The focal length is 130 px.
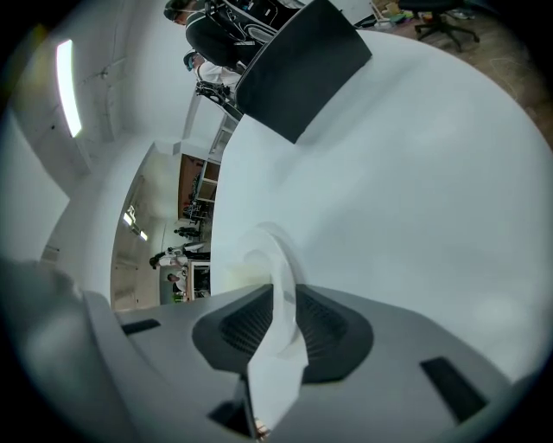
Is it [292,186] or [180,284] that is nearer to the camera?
[292,186]

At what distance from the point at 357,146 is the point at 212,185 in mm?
3947

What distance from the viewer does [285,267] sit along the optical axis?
0.380 feet

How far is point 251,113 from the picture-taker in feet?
0.34

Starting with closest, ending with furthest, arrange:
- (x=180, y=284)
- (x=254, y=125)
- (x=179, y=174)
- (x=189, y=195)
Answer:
(x=254, y=125) → (x=180, y=284) → (x=179, y=174) → (x=189, y=195)

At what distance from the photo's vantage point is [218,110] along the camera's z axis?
192.9cm

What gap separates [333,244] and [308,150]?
8.6 centimetres

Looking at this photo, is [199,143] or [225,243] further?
[199,143]

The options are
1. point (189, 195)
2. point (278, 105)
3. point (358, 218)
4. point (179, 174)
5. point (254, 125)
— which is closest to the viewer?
point (358, 218)

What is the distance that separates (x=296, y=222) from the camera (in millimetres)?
111

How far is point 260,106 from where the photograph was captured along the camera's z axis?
95 millimetres

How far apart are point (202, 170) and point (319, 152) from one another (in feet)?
12.22

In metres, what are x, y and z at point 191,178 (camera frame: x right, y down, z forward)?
(-2.639, -1.268, 3.311)

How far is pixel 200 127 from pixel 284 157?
328.9 cm

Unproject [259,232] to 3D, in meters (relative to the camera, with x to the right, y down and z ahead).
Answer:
(-0.026, 0.013, 0.157)

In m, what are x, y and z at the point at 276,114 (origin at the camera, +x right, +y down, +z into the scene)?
(-0.004, -0.101, 0.103)

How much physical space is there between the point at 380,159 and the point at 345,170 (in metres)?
0.02

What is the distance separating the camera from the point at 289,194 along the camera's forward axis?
0.409ft

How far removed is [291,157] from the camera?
0.428ft

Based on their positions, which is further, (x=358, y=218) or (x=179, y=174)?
(x=179, y=174)

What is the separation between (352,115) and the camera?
7.6cm

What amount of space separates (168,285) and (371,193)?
165.31 inches

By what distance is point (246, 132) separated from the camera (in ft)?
0.96
